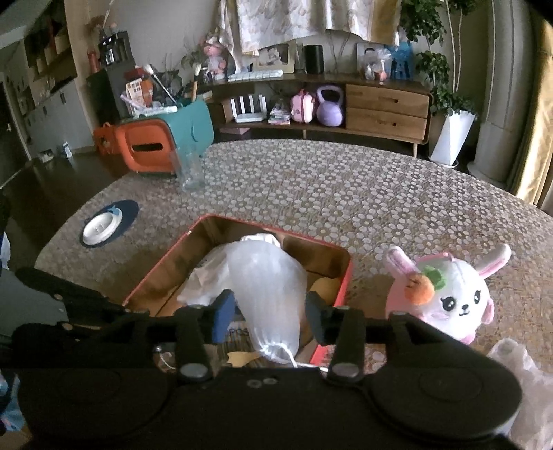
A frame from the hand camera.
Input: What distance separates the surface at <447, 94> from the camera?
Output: 107 cm
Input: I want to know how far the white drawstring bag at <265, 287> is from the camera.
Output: 22 cm
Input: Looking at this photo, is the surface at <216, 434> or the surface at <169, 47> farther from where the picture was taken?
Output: the surface at <169, 47>
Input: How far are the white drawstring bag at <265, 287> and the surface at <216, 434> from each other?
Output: 19 cm
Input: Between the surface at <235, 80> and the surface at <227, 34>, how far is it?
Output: 38 cm
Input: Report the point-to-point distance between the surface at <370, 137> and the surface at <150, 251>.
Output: 160 cm
